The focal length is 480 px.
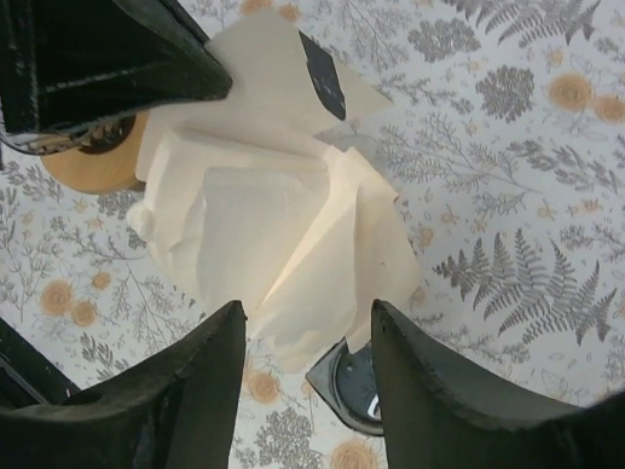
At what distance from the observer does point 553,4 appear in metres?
0.499

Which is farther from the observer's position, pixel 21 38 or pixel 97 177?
pixel 97 177

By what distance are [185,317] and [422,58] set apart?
36.8 cm

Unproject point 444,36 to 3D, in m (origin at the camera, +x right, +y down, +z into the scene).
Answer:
(0.141, -0.211, 0.512)

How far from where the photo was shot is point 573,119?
463 mm

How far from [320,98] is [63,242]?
457 mm

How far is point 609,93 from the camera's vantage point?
0.463 m

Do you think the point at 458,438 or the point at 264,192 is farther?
the point at 264,192

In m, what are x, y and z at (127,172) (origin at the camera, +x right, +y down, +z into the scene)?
(-0.143, -0.048, 0.367)

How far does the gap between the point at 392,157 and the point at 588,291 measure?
0.721ft

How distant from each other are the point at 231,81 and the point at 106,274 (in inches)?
14.83

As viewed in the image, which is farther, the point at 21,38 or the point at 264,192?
the point at 264,192

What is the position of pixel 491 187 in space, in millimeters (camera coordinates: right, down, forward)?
(173, -45, 459)

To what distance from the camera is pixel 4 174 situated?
570 mm

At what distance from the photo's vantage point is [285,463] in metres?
0.424

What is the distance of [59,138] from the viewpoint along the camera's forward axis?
12.68 inches

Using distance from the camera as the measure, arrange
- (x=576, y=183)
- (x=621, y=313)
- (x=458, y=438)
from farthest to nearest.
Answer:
1. (x=576, y=183)
2. (x=621, y=313)
3. (x=458, y=438)

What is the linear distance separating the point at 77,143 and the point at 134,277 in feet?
0.687

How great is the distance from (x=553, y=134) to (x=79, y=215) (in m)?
0.510

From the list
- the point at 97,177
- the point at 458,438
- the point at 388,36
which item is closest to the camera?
the point at 458,438

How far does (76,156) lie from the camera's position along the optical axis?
0.377 meters

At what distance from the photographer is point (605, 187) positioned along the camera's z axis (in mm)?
440

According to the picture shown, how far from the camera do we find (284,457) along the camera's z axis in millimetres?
426
